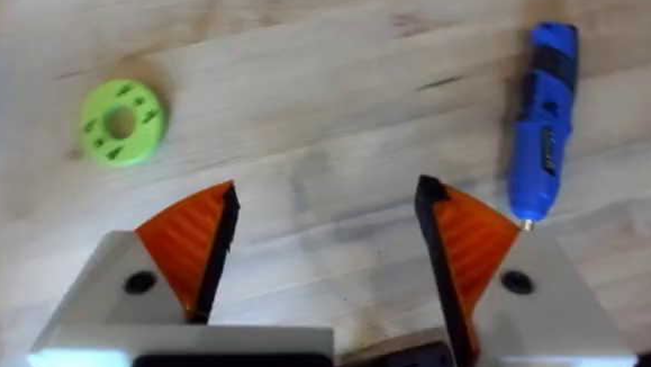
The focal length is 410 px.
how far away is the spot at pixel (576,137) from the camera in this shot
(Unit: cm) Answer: 44.6 centimetres.
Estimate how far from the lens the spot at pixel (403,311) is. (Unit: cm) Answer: 46.5 centimetres.
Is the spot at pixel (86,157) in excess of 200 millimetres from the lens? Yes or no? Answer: Yes.
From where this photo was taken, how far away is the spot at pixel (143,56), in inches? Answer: 17.3 inches.
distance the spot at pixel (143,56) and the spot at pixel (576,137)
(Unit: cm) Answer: 47.6 centimetres.
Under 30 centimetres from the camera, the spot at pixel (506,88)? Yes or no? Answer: No.
